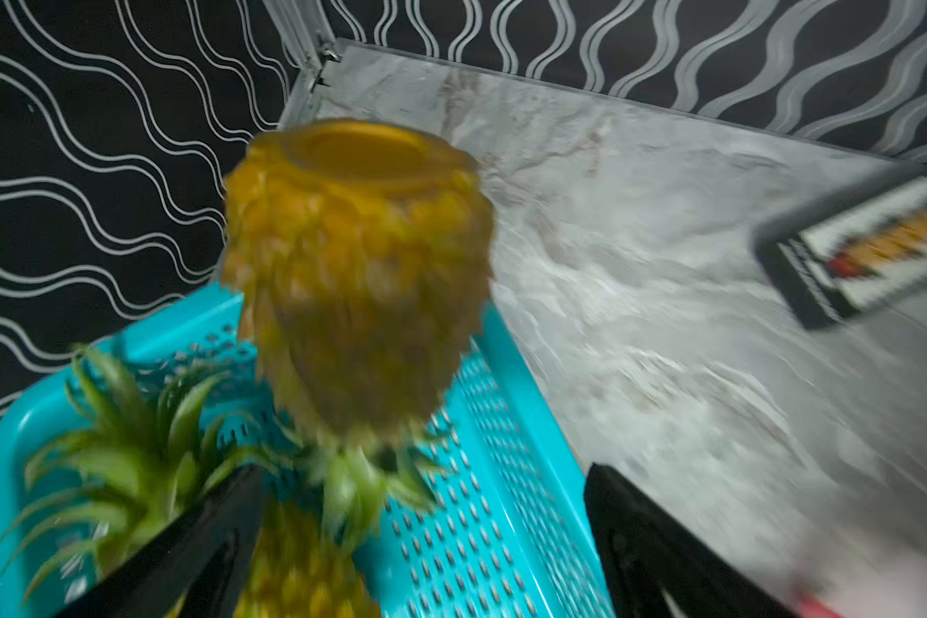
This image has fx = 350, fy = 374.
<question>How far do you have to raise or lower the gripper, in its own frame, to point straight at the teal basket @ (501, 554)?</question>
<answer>down 16.4 centimeters</answer>
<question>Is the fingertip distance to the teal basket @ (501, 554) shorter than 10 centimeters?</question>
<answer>no</answer>
